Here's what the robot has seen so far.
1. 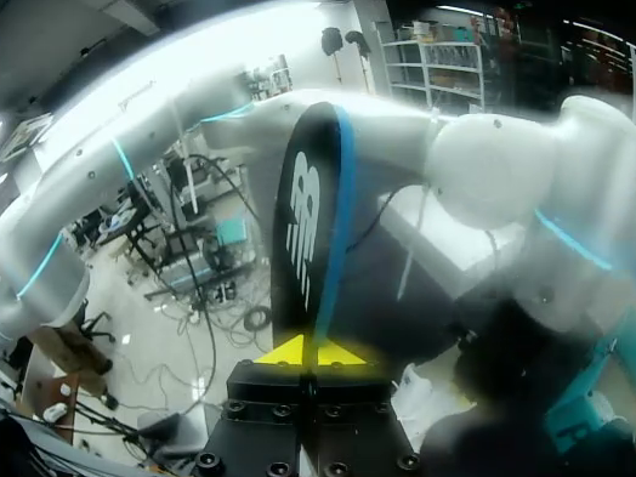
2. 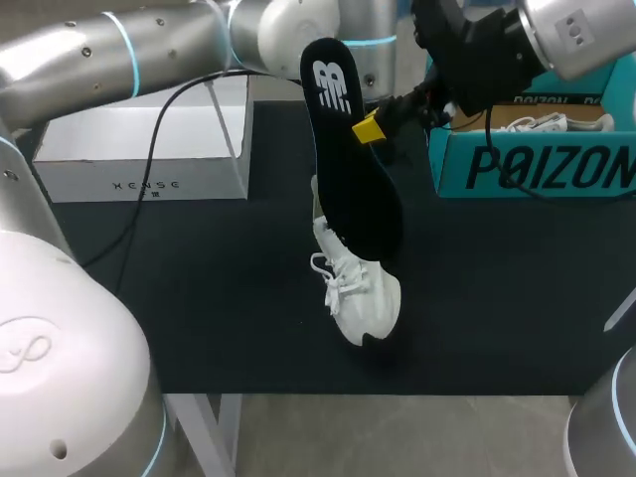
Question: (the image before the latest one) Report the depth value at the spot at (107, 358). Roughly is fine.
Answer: 1.5 m

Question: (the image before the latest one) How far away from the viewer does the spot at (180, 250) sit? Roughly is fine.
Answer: 1.8 m

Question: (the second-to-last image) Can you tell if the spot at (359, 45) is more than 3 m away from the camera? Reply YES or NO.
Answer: YES

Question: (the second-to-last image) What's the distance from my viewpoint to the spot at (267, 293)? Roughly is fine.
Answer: 1.7 m

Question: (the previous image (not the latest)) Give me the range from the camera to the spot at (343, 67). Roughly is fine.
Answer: 3.9 m

